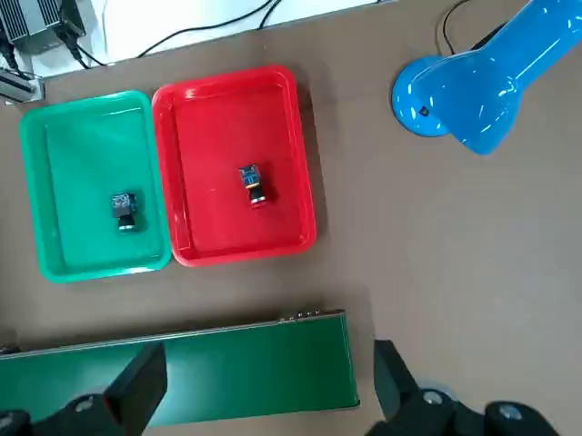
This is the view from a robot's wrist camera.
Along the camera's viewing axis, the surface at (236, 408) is 59cm out.
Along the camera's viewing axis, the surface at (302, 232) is 64cm out.
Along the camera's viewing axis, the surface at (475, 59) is 32cm out.
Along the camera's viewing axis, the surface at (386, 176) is 63cm out.
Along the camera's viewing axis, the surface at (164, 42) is 66cm out.
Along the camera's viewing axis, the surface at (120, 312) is 68cm out.
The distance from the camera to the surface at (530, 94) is 60cm.
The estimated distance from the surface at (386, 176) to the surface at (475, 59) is 32cm.
